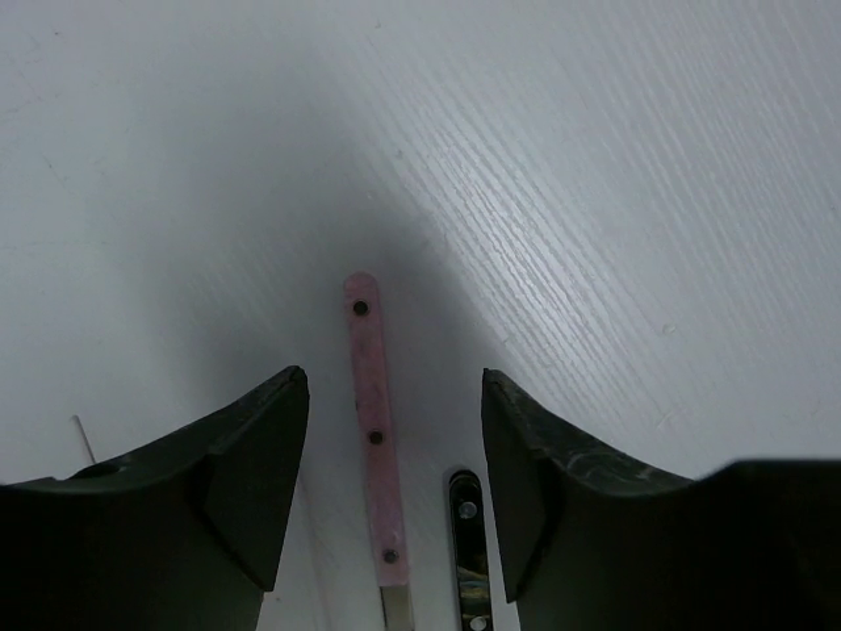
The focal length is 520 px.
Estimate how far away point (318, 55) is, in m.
0.170
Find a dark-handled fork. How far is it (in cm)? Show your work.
Pixel: (463, 527)
Edge pixels: (454, 551), (486, 549)
Apparent size = sqrt((486 - 454)^2 + (551 - 549)^2) = 32 px
Physical size: about 1.2 cm
Distance = focal length * physical size / apparent size = 520 * 1.2 / 32 = 19.5 cm
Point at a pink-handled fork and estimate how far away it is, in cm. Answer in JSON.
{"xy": [369, 435], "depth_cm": 18.9}
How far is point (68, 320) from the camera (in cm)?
18.6
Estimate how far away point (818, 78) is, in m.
0.168
